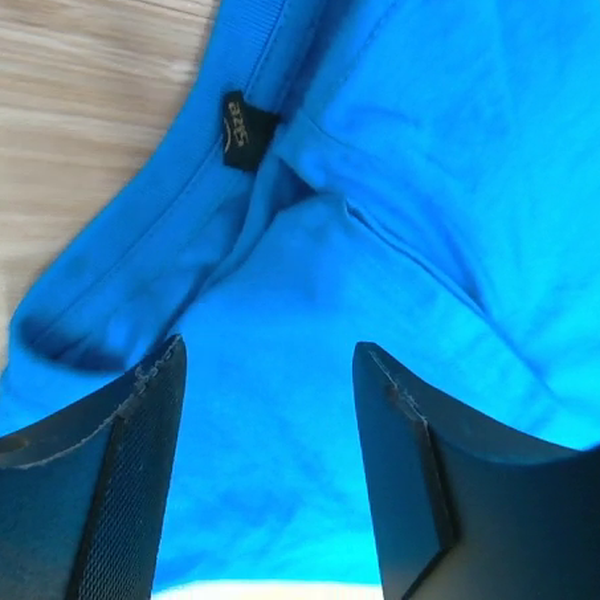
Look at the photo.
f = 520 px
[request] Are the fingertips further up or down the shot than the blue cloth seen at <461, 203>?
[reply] Down.
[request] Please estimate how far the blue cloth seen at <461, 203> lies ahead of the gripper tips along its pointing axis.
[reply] Approx. 4.6cm.
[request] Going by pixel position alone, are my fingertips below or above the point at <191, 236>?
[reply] Below.
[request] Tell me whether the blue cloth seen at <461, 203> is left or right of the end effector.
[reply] Right.
